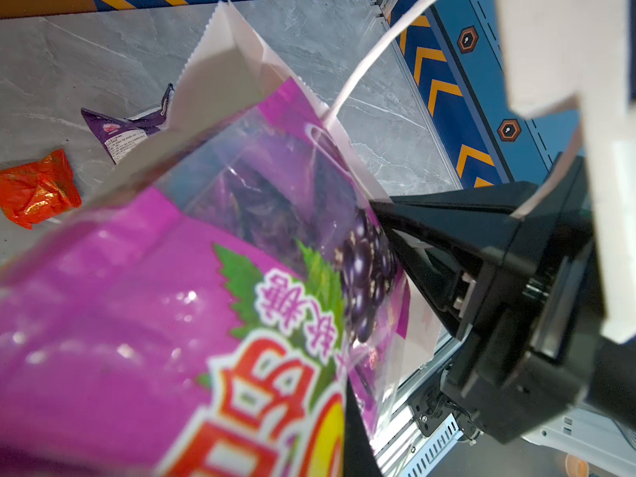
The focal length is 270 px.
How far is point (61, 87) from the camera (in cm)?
36.5
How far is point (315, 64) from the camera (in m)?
0.529
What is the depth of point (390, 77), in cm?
60.0
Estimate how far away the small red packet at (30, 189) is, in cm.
31.6
